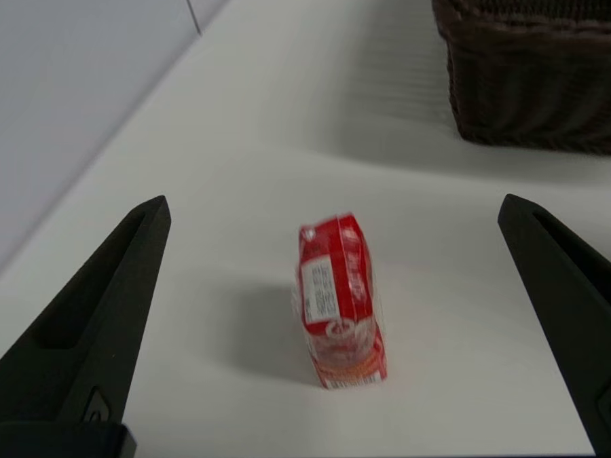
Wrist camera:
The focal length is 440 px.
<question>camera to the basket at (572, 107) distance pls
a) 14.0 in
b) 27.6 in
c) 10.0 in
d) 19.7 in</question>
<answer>c</answer>
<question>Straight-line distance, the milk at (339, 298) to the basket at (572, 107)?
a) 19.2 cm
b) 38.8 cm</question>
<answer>a</answer>
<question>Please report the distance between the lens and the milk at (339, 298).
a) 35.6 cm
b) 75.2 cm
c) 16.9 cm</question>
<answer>c</answer>
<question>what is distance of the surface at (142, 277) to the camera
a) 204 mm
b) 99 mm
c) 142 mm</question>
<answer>b</answer>
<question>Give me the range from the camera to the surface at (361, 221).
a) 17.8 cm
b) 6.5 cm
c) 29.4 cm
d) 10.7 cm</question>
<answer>c</answer>
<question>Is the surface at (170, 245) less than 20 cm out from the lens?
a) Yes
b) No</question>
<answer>b</answer>
